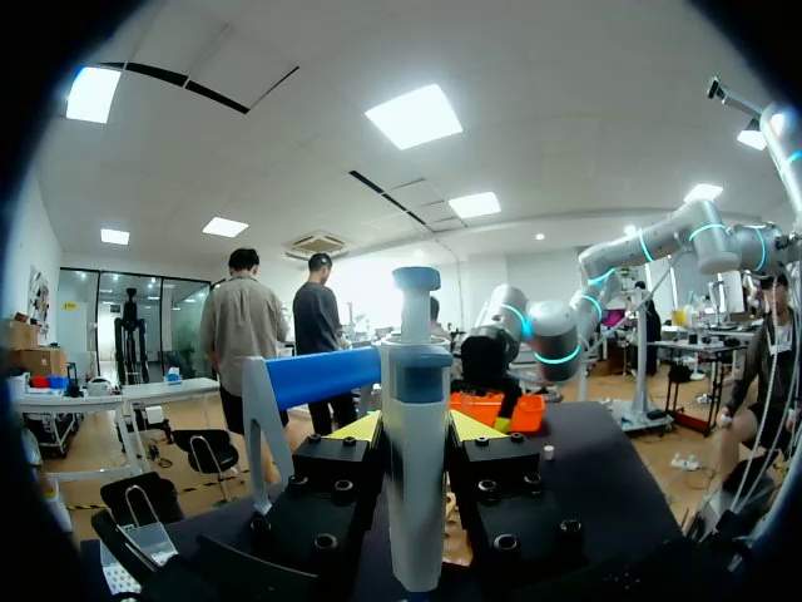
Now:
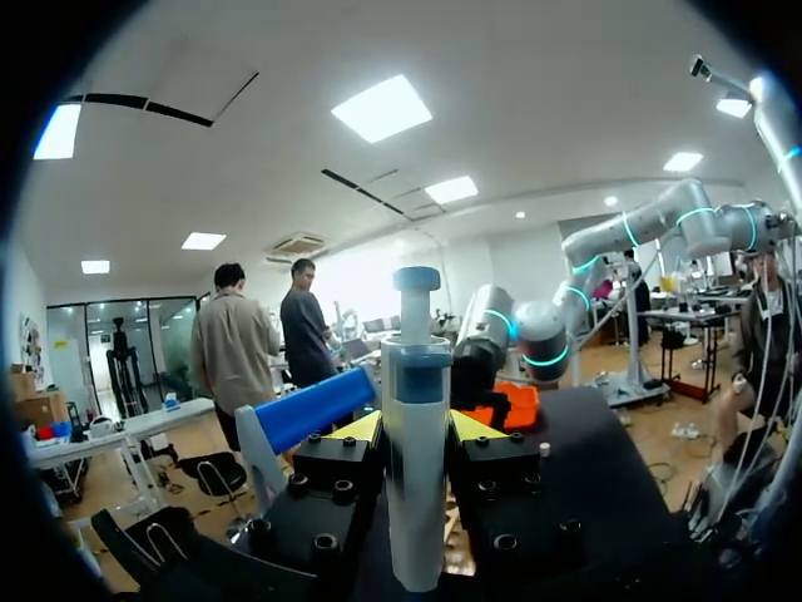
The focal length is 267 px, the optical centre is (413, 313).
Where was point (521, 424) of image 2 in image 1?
[526, 429]
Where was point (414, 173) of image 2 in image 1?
[439, 184]
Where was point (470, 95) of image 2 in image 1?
[500, 111]
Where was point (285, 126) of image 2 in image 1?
[318, 122]
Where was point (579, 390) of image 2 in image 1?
[585, 404]
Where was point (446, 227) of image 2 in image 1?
[466, 242]
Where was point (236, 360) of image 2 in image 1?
[245, 341]
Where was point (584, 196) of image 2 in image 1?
[603, 223]
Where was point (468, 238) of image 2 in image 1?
[486, 256]
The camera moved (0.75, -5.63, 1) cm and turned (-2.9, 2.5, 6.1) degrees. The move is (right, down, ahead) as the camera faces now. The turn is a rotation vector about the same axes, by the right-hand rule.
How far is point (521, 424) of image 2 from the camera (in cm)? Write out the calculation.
In image 1: (526, 429)
Lens distortion: too large to triangulate
Depth ≈ 64.2 cm
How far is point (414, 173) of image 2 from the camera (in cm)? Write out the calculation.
In image 1: (439, 184)
Lens distortion: too large to triangulate
Depth ≈ 267.8 cm
